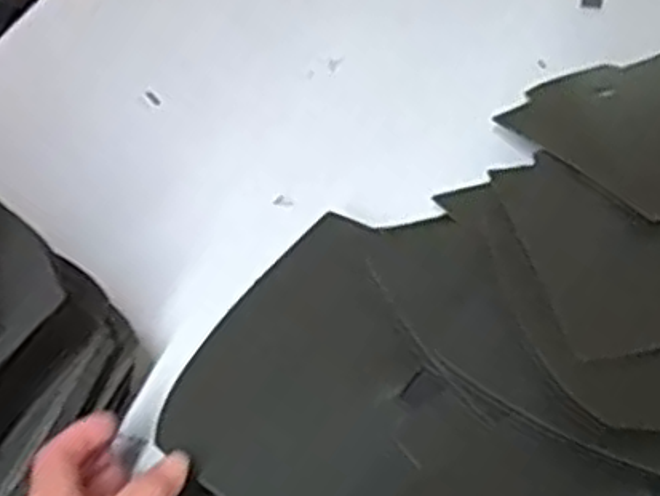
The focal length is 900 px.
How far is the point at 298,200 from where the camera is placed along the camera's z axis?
74.2 cm

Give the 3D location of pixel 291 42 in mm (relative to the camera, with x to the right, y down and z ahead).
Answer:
(-28, -180, 865)

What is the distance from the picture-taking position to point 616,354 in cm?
52.6

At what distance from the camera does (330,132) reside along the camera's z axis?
2.572 feet

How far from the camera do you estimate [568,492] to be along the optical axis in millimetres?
480

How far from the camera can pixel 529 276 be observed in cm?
57.7

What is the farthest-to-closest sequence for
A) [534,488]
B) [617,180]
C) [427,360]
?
[617,180], [427,360], [534,488]

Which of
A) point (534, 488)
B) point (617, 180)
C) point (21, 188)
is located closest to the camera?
point (534, 488)

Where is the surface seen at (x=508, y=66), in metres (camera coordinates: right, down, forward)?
(0.158, -0.157, 0.799)

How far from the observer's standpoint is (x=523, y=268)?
0.582m

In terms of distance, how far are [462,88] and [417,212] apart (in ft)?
0.462

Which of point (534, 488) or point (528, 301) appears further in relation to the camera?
point (528, 301)

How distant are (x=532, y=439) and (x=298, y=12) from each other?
0.524 m

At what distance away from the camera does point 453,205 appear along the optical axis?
0.665 metres

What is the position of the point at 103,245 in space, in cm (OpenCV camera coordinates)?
(-16.4, 0.2, 72.7)

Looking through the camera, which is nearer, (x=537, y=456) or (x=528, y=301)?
(x=537, y=456)

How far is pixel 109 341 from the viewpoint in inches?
22.86

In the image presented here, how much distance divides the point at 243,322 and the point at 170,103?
31.2cm

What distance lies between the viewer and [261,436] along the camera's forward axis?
1.718 feet

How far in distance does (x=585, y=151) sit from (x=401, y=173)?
0.150 meters

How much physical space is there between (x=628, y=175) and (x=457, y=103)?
185 millimetres

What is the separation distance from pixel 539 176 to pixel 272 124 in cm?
25.1

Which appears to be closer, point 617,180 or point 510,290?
point 510,290
